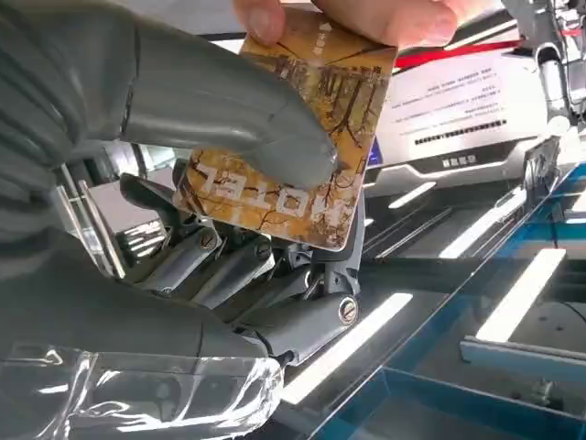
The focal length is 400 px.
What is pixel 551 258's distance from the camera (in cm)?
290.7

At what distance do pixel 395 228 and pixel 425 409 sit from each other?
3.386 metres

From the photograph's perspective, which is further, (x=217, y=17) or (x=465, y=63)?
(x=465, y=63)

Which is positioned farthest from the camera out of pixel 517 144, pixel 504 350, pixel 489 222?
pixel 517 144

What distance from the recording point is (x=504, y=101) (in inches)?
231.09

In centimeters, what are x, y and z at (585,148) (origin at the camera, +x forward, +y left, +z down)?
(480.1, -379.5, -92.4)

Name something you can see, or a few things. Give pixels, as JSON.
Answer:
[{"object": "golden-brown patterned hotel card", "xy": [353, 115]}]

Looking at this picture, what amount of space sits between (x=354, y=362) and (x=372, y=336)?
235mm

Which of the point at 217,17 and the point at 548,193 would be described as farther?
the point at 548,193

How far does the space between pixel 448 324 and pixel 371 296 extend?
111.8cm

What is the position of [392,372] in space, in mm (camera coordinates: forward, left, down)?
(2190, -566, 866)

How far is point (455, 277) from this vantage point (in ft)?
11.018

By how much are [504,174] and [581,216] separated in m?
2.524

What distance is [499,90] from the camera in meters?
5.881

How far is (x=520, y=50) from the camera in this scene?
264.9 centimetres

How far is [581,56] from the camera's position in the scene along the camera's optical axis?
1.459 m

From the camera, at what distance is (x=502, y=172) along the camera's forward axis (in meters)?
5.879

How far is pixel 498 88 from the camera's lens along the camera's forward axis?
588.6cm
